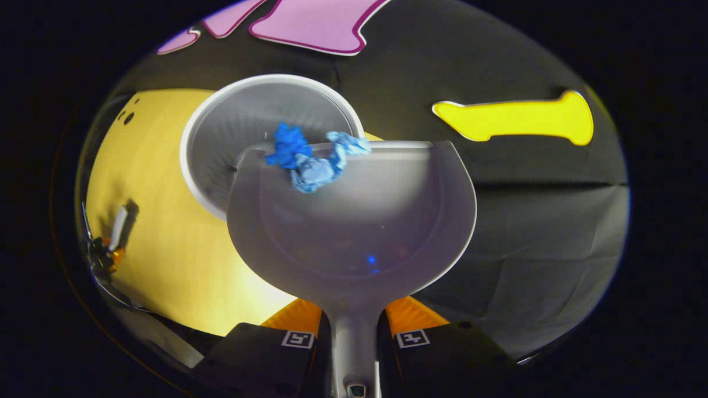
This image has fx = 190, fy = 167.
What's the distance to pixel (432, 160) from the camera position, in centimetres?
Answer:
Pixel (432, 160) sits about 16.8 centimetres away.
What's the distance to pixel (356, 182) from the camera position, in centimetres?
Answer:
Pixel (356, 182) sits about 16.8 centimetres away.
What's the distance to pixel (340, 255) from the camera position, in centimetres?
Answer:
Pixel (340, 255) sits about 14.7 centimetres away.
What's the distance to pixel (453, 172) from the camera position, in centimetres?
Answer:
Pixel (453, 172) sits about 15.0 centimetres away.
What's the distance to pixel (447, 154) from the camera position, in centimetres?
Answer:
Pixel (447, 154) sits about 15.8 centimetres away.
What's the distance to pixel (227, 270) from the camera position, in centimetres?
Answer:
Pixel (227, 270) sits about 31.8 centimetres away.
